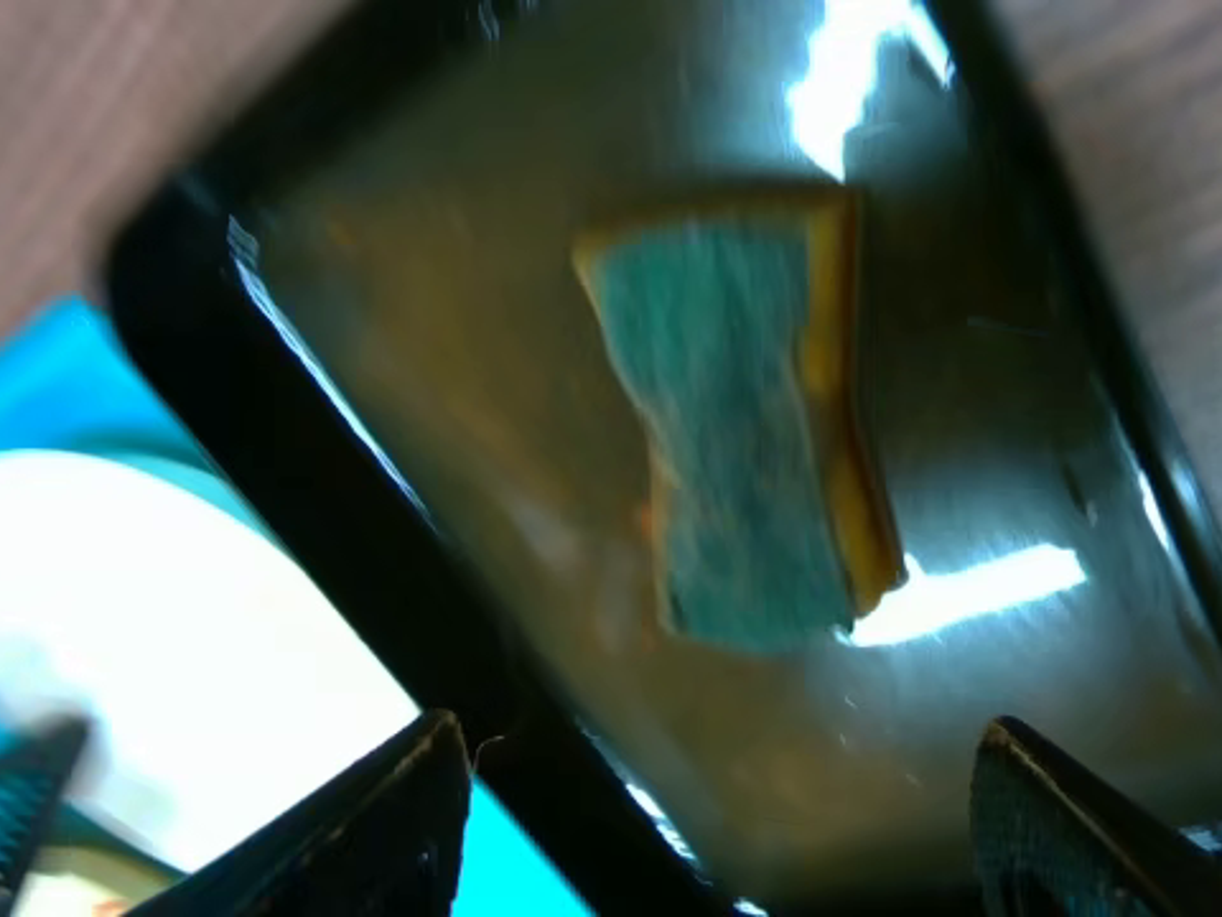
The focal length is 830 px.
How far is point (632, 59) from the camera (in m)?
0.164
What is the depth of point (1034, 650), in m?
0.204
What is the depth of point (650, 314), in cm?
15.5
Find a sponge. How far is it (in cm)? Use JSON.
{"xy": [719, 278], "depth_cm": 14.8}
